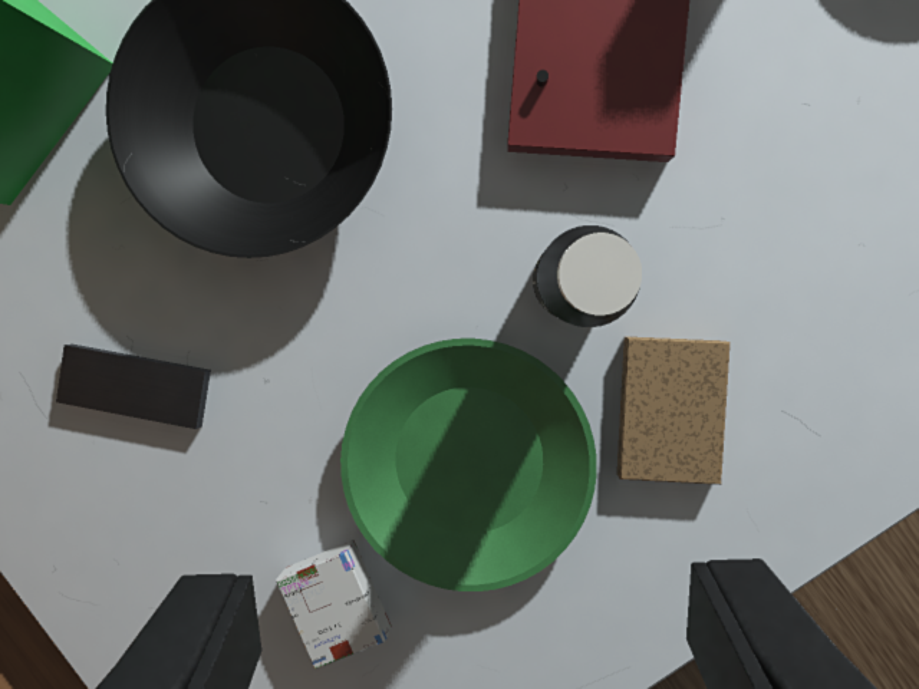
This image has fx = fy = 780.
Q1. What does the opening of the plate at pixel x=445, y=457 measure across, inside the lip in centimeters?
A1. roughly 12.8 cm

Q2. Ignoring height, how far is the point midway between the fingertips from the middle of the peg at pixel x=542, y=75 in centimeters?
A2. roughly 15.6 cm

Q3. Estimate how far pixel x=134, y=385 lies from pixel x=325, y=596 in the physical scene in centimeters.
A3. roughly 15.6 cm

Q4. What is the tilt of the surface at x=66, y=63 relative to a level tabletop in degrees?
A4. roughly 90 deg

